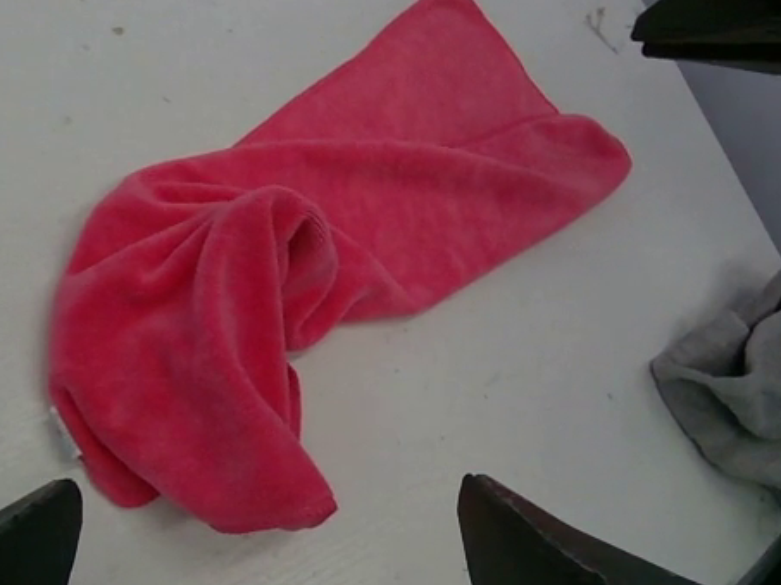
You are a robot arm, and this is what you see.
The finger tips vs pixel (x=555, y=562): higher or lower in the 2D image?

higher

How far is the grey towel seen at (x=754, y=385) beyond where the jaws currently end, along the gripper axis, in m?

0.214

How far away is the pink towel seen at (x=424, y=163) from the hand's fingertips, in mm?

339

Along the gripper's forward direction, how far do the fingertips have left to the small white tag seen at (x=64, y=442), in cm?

9.9

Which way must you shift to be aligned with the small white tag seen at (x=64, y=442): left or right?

left

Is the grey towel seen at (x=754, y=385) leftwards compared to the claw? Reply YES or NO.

NO

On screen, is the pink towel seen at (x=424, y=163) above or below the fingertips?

above

